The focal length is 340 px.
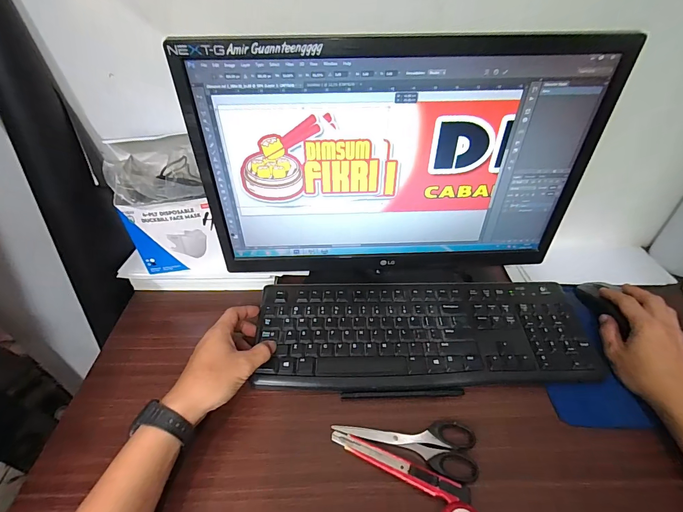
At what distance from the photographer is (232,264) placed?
45.6cm

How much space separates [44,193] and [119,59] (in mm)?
201

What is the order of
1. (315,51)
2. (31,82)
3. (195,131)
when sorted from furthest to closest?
(31,82)
(195,131)
(315,51)

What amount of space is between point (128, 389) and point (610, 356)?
607mm

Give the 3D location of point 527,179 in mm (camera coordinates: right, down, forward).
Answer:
(218, -90, 393)

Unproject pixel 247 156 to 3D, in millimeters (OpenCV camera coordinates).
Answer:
(-102, -108, 365)

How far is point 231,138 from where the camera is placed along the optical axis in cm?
35.3

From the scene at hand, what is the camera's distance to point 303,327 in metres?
0.453

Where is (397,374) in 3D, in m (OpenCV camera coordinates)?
(0.068, 0.146, 0.414)

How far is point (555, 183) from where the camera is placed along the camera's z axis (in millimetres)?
397

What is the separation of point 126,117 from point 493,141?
18.00 inches

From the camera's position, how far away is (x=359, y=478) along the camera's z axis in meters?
0.343

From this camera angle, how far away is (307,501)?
0.329m

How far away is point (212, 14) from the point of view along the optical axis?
41.9 centimetres

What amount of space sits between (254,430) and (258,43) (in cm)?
39.5

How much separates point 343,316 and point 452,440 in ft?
0.636

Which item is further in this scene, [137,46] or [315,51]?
[137,46]

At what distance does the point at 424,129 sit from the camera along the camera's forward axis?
1.156ft

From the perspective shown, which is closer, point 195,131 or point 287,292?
point 195,131

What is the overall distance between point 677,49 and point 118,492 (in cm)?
78.2

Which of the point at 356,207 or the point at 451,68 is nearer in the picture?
the point at 451,68

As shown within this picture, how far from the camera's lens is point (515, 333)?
44.8 cm

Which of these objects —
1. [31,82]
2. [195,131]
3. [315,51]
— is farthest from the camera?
[31,82]
